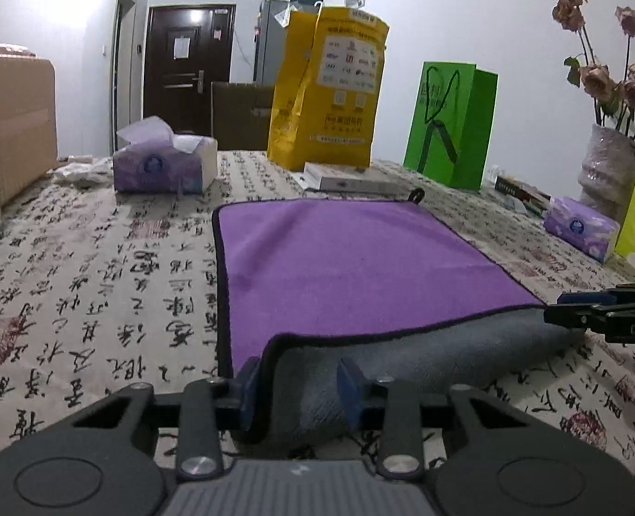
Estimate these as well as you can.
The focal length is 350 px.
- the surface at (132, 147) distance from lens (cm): 41
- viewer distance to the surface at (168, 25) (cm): 354
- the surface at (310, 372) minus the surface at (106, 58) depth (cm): -228
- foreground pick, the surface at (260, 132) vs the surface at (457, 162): surface at (457, 162)
